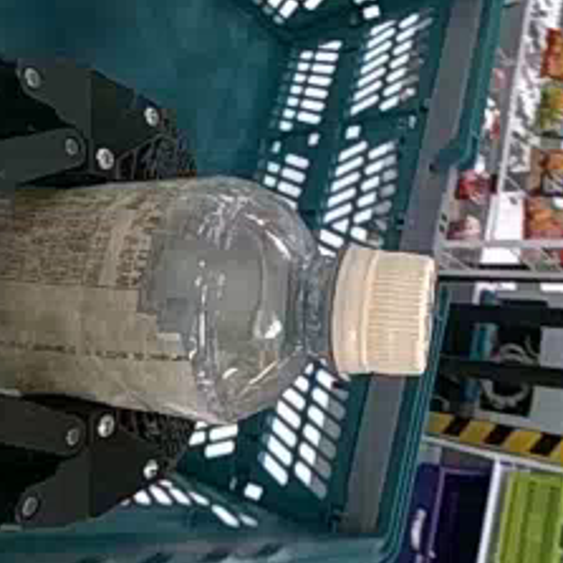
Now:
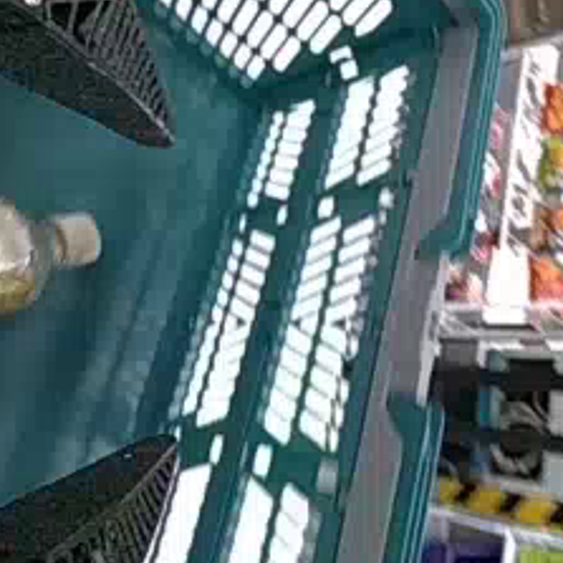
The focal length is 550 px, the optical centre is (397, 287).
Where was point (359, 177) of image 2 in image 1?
[381, 105]
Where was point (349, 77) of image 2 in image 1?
[372, 17]
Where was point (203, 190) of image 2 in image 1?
[242, 116]
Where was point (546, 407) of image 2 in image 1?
[537, 347]
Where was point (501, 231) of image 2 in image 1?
[499, 175]
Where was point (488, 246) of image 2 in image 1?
[486, 188]
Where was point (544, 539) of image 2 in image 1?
[528, 462]
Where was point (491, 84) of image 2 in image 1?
[495, 26]
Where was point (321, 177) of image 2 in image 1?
[348, 106]
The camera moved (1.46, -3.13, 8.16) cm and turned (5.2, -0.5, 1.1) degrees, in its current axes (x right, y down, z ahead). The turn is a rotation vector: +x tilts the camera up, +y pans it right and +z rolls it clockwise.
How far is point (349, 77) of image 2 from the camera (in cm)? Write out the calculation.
In image 1: (372, 17)
Lens distortion: small
With the camera's turn undone = (372, 17) rotated by (-5.2, 0.5, -1.1) degrees = (373, 77)
Disparity in x = 373 − 349 = 24 px
Pixels from centre = 373 − 397 = -24 px
Depth = (focal length × move right − pixels from centre × move ahead) ÷ disparity = (550 × 1.46 − (-24) × 8.16) ÷ 24 = (803 − (-195.84)) ÷ 24 = 998.84 ÷ 24 = 41.6 cm
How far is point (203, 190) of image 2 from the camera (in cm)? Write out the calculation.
In image 1: (242, 116)
Lens distortion: small
With the camera's turn undone = (242, 116) rotated by (-5.2, 0.5, -1.1) degrees = (248, 173)
Disparity in x = 248 − 203 = 45 px
Pixels from centre = 248 − 397 = -149 px
Depth = (focal length × move right − pixels from centre × move ahead) ÷ disparity = (550 × 1.46 − (-149) × 8.16) ÷ 45 = (803 − (-1215.84)) ÷ 45 = 2018.84 ÷ 45 = 44.9 cm
